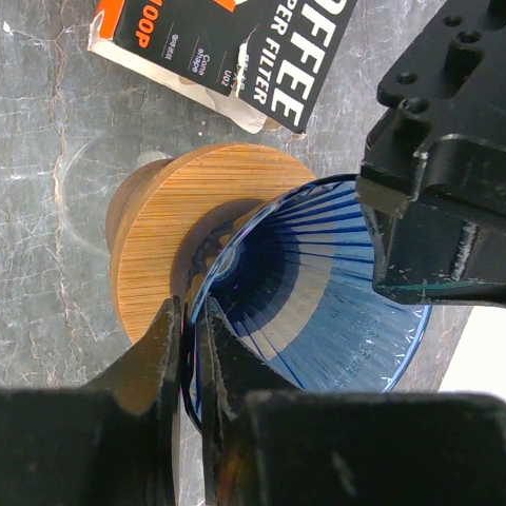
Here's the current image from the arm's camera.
> what's the side-to-side gap from the fingers to the wooden stand @ (180,195)
0.4 centimetres to the left
> How far forward must the end effector still travel before its fingertips draw level with the wooden stand @ (180,195)?
1. 4.6 centimetres
2. 8.6 centimetres
3. 16.1 centimetres
4. 30.1 centimetres
1. 4.6 centimetres
